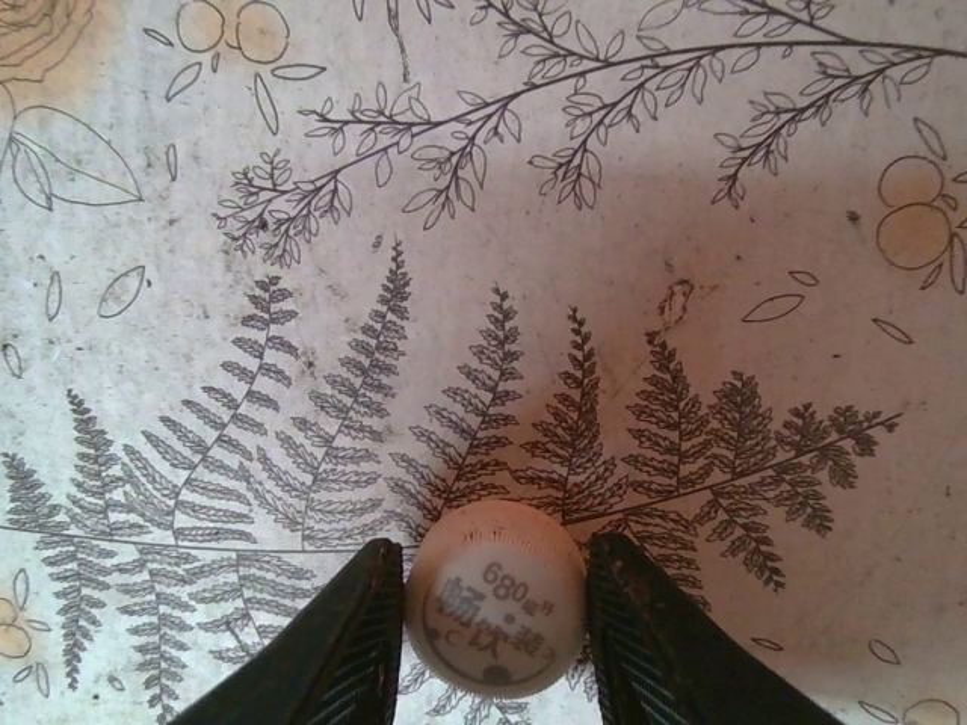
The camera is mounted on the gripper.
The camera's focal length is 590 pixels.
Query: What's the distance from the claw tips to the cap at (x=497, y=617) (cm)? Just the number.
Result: 0.9
